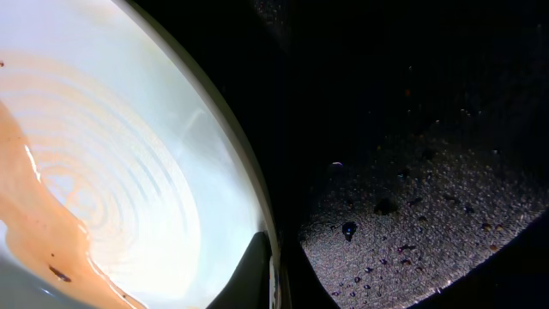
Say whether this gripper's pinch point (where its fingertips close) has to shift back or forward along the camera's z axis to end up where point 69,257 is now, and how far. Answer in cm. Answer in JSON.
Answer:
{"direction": "forward", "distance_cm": 4.1}

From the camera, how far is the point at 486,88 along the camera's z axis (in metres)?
0.063

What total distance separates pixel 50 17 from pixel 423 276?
13.8cm

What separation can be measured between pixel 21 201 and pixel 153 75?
101 mm

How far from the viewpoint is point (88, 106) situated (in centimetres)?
9.2

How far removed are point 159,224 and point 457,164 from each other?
10.2 centimetres

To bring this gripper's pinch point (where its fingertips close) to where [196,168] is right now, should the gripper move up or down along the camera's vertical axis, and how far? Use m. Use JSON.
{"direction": "up", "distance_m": 0.030}

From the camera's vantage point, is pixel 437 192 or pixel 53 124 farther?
pixel 53 124

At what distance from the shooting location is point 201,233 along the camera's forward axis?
10.5 cm

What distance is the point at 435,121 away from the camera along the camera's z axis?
6.8 cm

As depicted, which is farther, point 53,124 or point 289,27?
point 53,124

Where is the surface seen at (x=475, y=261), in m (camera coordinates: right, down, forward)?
(0.061, 0.032, 0.082)

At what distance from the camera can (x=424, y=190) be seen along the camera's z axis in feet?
0.252

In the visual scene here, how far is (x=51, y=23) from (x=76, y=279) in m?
0.126

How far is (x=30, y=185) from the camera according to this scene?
119 millimetres

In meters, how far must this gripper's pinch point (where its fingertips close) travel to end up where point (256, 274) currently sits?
0.029

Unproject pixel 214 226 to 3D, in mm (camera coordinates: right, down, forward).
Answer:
(-21, 26, 101)

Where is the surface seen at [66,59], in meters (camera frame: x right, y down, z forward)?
(-0.064, -0.029, 0.085)

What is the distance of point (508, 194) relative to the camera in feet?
0.234

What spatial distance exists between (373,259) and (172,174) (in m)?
0.073

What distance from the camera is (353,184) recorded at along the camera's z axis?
0.266 ft

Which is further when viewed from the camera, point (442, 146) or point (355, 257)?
point (355, 257)

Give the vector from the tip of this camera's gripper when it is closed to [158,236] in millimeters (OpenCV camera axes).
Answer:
(-46, -1, 17)

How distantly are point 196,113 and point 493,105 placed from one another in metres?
0.076

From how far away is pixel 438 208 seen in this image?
78mm
